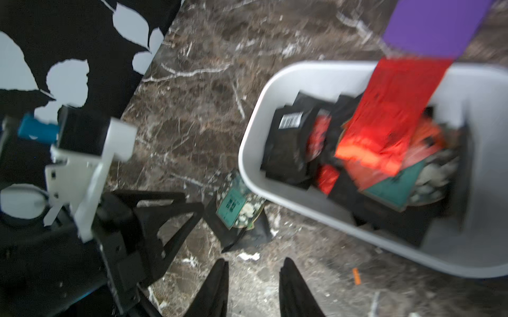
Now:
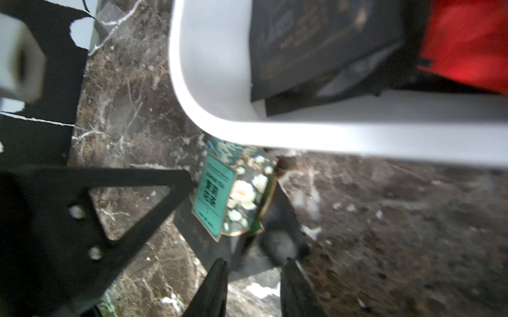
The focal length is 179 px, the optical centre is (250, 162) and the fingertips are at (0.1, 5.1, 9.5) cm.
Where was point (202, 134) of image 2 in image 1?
[230, 173]
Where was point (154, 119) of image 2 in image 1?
[196, 151]
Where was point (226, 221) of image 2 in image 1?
[237, 220]
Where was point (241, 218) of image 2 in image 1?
[244, 220]
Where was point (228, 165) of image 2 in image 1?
[243, 195]
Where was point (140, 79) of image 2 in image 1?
[190, 122]
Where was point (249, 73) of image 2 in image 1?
[261, 158]
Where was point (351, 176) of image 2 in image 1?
[293, 213]
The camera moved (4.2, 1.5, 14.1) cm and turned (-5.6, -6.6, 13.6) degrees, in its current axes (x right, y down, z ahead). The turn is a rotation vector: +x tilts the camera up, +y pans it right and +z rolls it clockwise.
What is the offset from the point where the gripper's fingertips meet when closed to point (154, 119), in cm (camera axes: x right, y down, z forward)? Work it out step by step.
Same point in image 1: (196, 151)
Lens distortion: small
With the camera's turn undone = (196, 151) rotated by (5.6, 6.6, -13.6) degrees = (214, 144)
Shift in x = 214 - 154 = 60 px
Pixels from centre = 214 - 250 = -36 px
Depth = (focal length × move right - pixels from centre × move ahead) / shift = (179 × 4.2 - (-36) × 14.1) / 60 = (751.8 - (-507.6)) / 60 = 1259.4 / 60 = 21.0 cm
Right of the camera ≈ -11.4 cm
Down from the camera ≈ -4.8 cm
Offset = (right, down, depth) - fingertips = (-11.4, -4.8, 21.0) - (0.1, 5.1, 9.5) = (-11.5, -9.9, 11.5) cm
Would the fingertips close on that exact spot? no
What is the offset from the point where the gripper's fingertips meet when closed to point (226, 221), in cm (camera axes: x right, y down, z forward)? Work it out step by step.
Same point in image 1: (237, 220)
Lens distortion: small
With the camera's turn undone = (237, 220) rotated by (5.6, 6.6, -13.6) degrees = (269, 200)
Shift in x = 269 - 226 = 43 px
Pixels from centre = 269 - 250 = 19 px
Depth = (focal length × move right - pixels from centre × move ahead) / shift = (179 × 4.2 - 19 × 14.1) / 43 = (751.8 - 267.9) / 43 = 483.9 / 43 = 11.3 cm
Right of the camera ≈ -1.5 cm
Down from the camera ≈ 3.5 cm
Offset = (right, down, depth) - fingertips = (-1.5, 3.5, 11.3) - (0.1, 5.1, 9.5) = (-1.6, -1.6, 1.8) cm
Would the fingertips close on that exact spot? no
